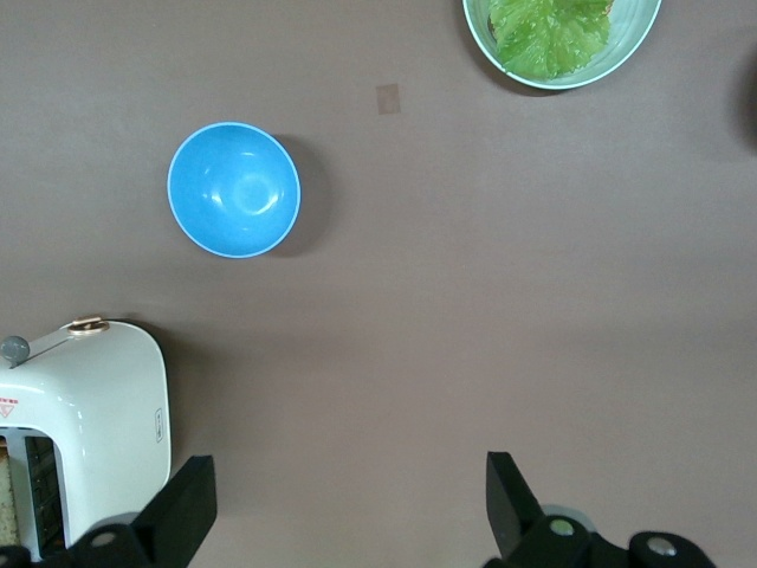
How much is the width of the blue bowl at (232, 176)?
About 13.4 cm.
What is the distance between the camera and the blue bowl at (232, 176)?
About 50.4 cm.
